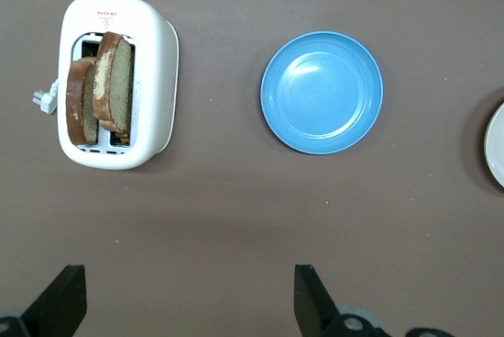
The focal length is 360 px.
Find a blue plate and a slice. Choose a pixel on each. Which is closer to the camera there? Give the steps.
Blue plate: at (322, 93), depth ≈ 58.8 cm
Slice: at (81, 120), depth ≈ 40.0 cm
Depths: 40.0 < 58.8
Closer: slice
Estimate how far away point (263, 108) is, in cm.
57.8
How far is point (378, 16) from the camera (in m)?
0.578
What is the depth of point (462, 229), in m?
0.621
